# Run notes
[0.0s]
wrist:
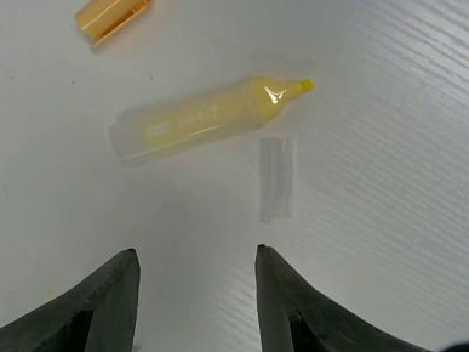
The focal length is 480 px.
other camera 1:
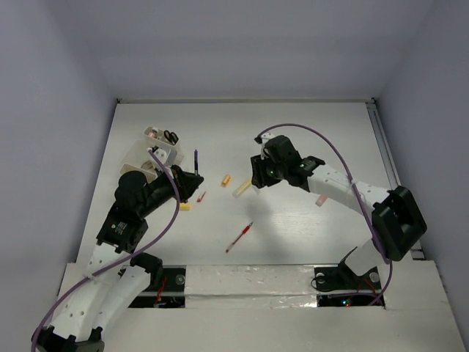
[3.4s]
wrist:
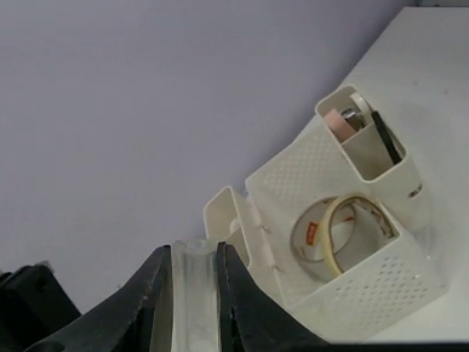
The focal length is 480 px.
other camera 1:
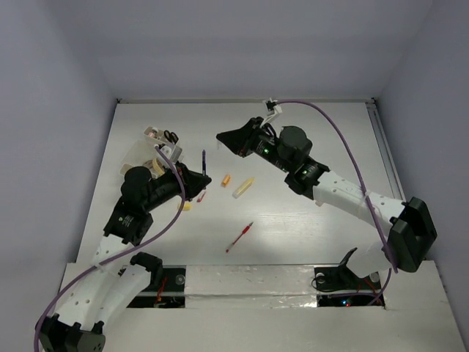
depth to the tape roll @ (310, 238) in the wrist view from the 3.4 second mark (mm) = 566
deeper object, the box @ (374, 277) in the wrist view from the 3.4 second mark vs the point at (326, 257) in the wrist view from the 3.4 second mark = point at (326, 257) in the wrist view from the 3.4 second mark
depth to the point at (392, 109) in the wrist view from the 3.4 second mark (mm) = 637
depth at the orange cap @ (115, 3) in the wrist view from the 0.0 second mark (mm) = 228
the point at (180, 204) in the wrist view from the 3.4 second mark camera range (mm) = 710
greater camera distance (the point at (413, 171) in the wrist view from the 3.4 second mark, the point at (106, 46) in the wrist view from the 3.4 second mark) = point at (106, 46) in the wrist view from the 3.4 second mark
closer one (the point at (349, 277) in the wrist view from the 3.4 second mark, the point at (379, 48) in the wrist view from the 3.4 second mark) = point at (349, 277) in the wrist view from the 3.4 second mark
